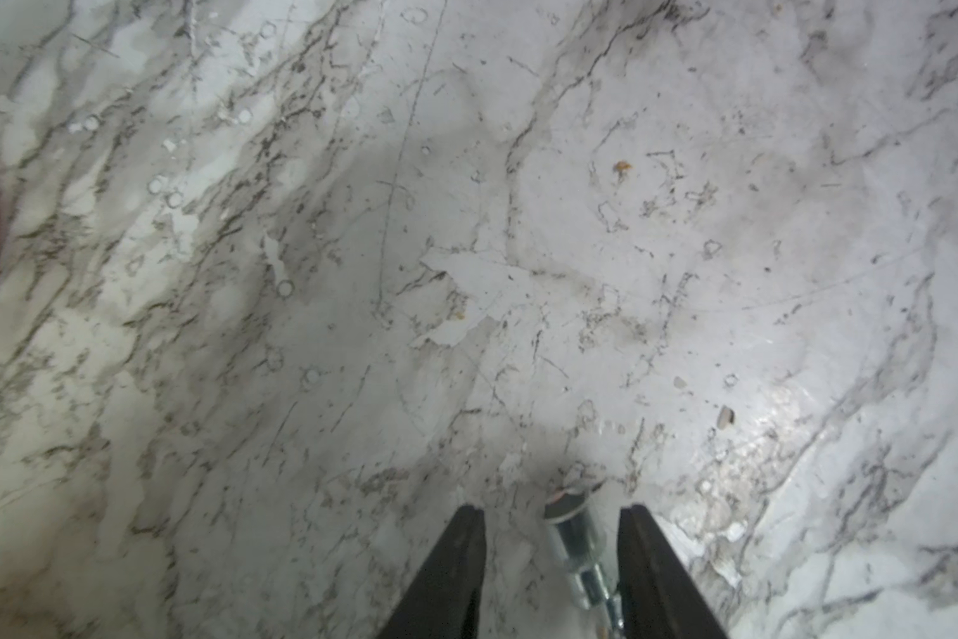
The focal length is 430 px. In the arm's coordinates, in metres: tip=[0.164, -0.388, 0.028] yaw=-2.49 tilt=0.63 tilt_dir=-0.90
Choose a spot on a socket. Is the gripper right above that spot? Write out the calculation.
Socket: pixel (576, 539)
Going straight down, the gripper lands at: (544, 499)
Error right in the image ≈ 0.008 m
Error up in the image ≈ -0.007 m
Image right, in the arm's axes = (cos(yaw), sin(yaw)) = (cos(-2.49), sin(-2.49)) = (-0.795, -0.606)
Image up, in the arm's axes = (-sin(yaw), cos(yaw)) = (0.606, -0.795)
Move = error right × image right + error up × image up = 0.008 × (-0.795, -0.606) + (-0.007) × (0.606, -0.795) = (-0.011, 0.001) m
New position = tip + move = (0.164, -0.388) + (-0.011, 0.001) = (0.153, -0.387) m
Length of the move = √((-0.011)² + 0.001²) = 0.011 m
Lined up (within 0.02 m)? 0.011 < 0.02, so yes
